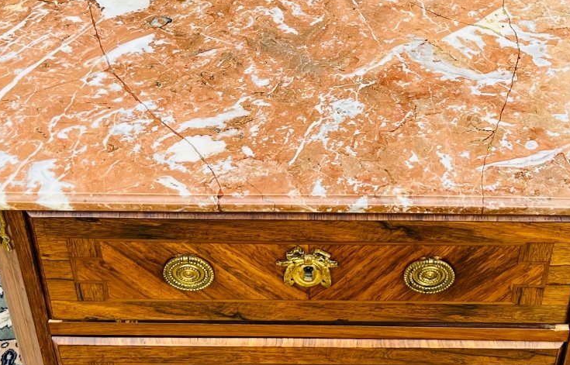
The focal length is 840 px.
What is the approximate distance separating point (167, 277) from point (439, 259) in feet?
1.49

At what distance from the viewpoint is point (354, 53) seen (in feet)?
5.05

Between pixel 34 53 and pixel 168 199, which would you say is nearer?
pixel 168 199

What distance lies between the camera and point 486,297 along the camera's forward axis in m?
1.42

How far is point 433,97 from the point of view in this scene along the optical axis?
4.77ft

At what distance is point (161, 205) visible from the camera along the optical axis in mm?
1289

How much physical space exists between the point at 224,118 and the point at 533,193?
1.69 feet

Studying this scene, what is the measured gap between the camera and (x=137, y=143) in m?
1.38

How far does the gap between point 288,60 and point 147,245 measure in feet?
1.39

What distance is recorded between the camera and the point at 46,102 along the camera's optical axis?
1452 millimetres

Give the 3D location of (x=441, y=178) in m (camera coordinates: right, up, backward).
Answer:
(0.24, 0.01, -1.30)

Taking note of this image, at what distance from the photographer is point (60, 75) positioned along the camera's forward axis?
1501mm

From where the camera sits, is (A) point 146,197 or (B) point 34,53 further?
(B) point 34,53

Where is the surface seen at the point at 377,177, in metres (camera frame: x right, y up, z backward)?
(0.14, 0.01, -1.31)

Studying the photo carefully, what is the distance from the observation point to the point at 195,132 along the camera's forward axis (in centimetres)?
139

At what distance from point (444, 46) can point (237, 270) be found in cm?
56

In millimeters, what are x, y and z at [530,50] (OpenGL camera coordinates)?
(447, 240, -1532)

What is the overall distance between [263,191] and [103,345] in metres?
0.46

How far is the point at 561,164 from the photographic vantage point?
1.32 meters

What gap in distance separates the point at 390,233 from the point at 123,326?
0.51 meters
